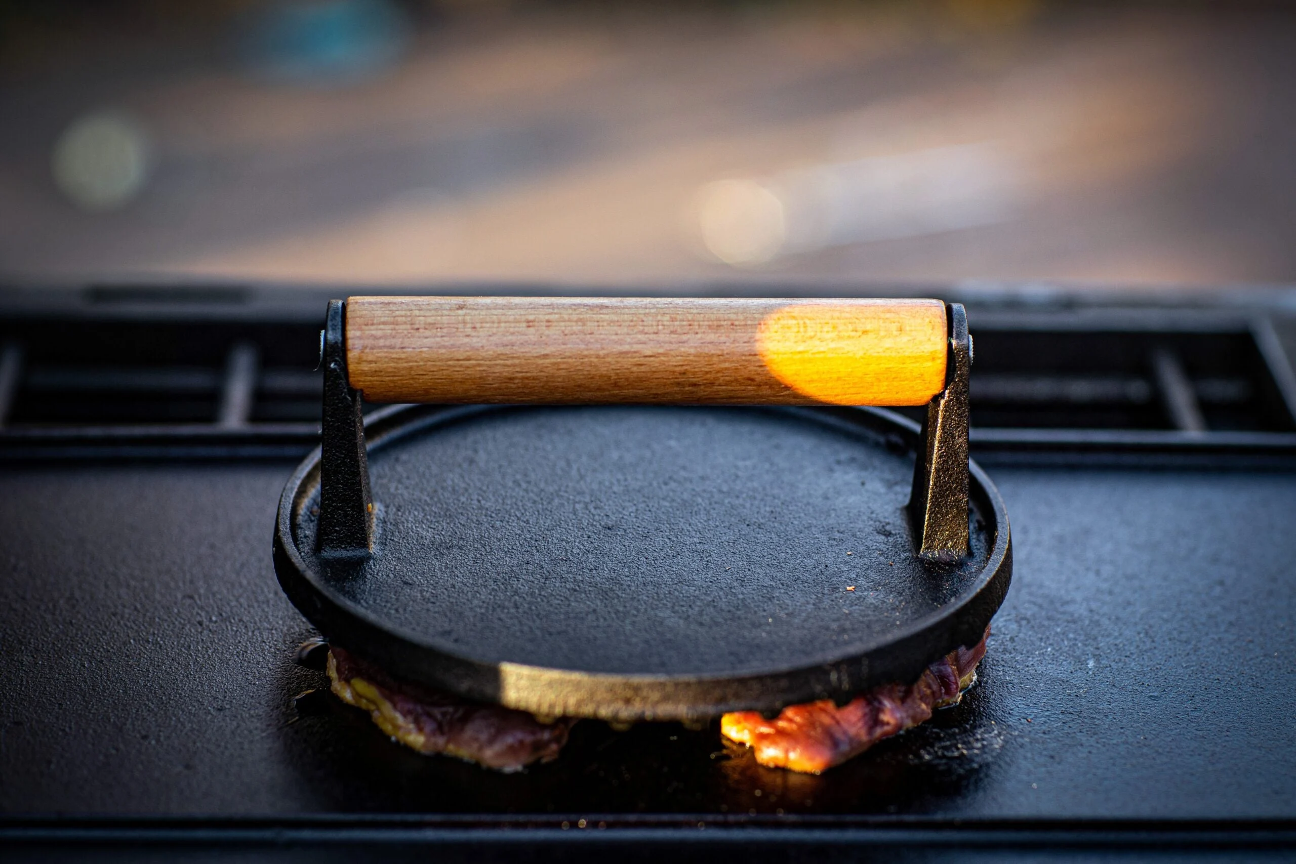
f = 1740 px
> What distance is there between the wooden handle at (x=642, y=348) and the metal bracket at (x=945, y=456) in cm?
about 9 centimeters
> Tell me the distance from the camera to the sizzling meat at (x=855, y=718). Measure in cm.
about 46 centimeters
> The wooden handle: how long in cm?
about 16 centimeters
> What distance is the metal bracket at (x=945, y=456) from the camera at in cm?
about 48 centimeters
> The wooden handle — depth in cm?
about 47 centimeters
